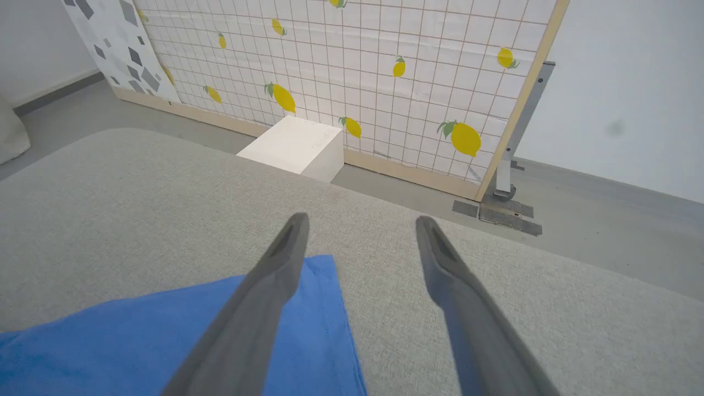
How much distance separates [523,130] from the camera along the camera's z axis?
0.796 m

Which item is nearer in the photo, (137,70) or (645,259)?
(645,259)

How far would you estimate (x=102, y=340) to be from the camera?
21.9cm

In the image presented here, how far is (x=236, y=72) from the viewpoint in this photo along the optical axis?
92.9cm

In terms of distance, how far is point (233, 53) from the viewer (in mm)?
879

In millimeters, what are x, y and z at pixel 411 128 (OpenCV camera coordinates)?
(170, -198, 783)

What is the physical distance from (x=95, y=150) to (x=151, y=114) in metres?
1.056

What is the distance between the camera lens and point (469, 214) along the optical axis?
80.0 cm

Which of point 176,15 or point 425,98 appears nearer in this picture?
point 425,98

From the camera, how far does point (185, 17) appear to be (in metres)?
0.863

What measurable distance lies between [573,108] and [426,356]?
0.825 metres

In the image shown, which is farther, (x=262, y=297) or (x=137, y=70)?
(x=137, y=70)

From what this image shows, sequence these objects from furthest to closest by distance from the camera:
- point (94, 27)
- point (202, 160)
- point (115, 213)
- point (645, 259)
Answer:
point (94, 27) → point (645, 259) → point (202, 160) → point (115, 213)

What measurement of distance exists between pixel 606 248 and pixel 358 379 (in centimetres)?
82.8

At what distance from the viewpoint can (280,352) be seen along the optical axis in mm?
215

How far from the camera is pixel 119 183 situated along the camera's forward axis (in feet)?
1.223

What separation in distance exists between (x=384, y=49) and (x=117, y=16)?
107.0 centimetres

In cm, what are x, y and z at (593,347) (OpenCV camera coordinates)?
(20.5, 12.8, 22.2)

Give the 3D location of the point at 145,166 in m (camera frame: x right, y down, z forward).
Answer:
(-0.316, -0.048, 0.405)

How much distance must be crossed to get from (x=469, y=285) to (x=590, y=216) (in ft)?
3.141

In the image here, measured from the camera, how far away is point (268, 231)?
30.9cm

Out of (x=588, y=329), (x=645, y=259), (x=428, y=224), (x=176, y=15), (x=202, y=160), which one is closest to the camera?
(x=428, y=224)

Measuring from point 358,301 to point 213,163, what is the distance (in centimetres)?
31.0
